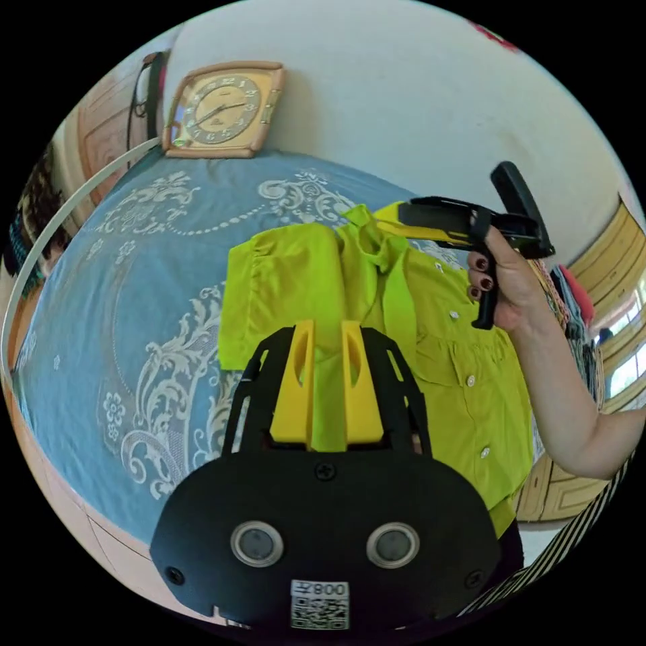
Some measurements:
* **camera range to the spot at [472, 309]:** 367 millimeters
* **distant one of the spot at [472, 332], the spot at [174, 393]:** the spot at [472, 332]
* **range to the spot at [368, 412]:** 69 millimeters
* **more distant: the spot at [424, 370] or the spot at [294, 177]:** the spot at [294, 177]
* **Distance (the spot at [472, 309], the spot at [174, 393]):** 563 millimeters
* **spatial distance the spot at [424, 370] to the spot at [217, 364]:** 280 millimeters
* **the spot at [217, 364] range from camera:** 191 millimeters
* **3D dist the spot at [294, 177] to the spot at [472, 332]:** 578 millimeters
